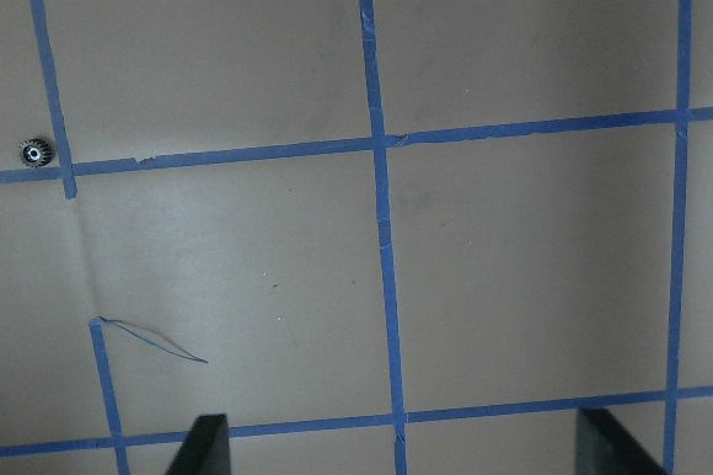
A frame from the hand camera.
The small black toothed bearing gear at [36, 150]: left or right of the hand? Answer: Left
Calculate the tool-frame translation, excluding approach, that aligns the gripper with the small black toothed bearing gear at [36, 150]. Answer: Left by 26.0 centimeters; up by 7.8 centimeters
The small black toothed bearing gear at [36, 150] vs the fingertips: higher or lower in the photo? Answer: Higher
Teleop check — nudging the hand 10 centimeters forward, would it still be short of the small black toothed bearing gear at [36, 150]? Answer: Yes
